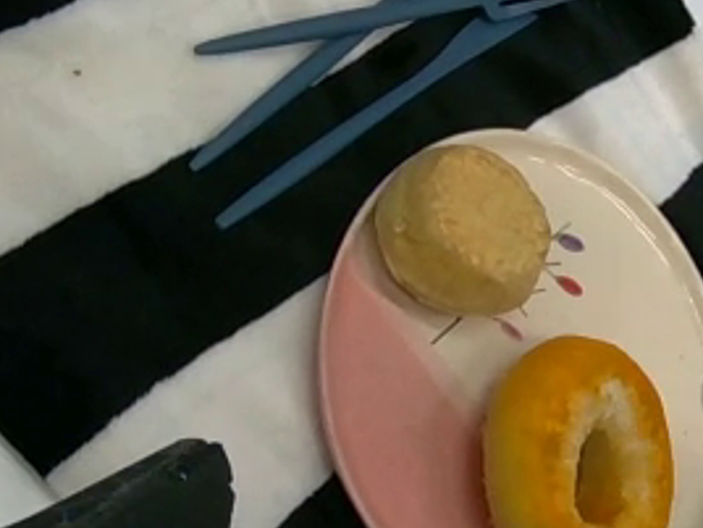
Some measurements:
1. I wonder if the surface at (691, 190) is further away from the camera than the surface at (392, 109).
Yes.
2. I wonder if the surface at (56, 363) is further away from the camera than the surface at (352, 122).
No.
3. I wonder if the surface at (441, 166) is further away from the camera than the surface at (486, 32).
No.
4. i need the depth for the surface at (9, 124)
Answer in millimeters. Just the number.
344
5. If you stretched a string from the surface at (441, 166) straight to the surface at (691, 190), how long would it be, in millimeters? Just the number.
170
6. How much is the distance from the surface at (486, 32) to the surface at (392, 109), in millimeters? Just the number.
65
